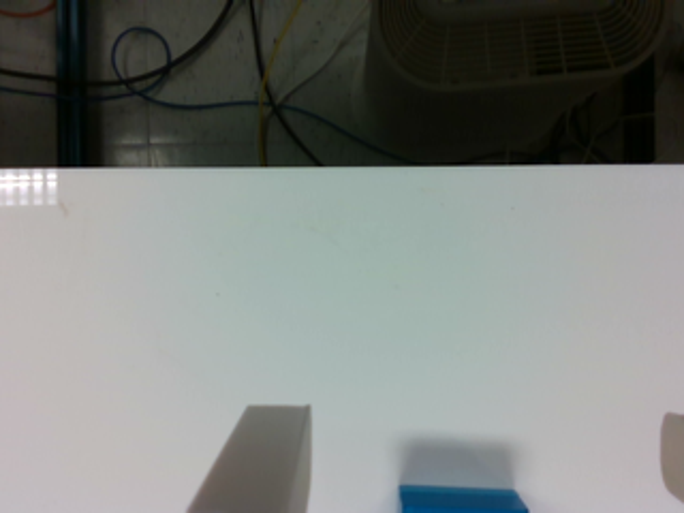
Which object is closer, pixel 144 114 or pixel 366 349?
pixel 366 349

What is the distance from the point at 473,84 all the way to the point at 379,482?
0.629m

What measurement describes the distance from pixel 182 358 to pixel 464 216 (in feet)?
0.602

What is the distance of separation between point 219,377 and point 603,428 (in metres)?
0.226

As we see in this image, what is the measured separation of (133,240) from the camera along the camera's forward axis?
1.249ft

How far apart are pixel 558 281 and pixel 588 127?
1054mm

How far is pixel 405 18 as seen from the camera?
874 mm

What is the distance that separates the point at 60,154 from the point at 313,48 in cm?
53.8

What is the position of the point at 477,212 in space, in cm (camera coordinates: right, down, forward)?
(7.8, -2.4, 38.1)

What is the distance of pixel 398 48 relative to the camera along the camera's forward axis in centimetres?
87.6

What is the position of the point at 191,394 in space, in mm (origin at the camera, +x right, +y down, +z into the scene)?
(-89, 81, 383)

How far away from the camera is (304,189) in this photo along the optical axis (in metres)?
0.380

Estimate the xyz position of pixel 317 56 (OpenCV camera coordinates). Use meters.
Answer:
(-0.053, -0.396, 1.313)

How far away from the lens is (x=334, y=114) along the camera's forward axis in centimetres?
131.7

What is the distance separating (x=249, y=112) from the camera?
1.316 meters

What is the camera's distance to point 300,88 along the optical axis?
1.315 m

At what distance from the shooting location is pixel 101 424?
1.255ft

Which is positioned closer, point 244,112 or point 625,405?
point 625,405

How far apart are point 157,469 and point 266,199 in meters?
0.169

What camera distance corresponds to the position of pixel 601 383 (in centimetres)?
38.4

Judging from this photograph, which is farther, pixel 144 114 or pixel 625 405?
pixel 144 114
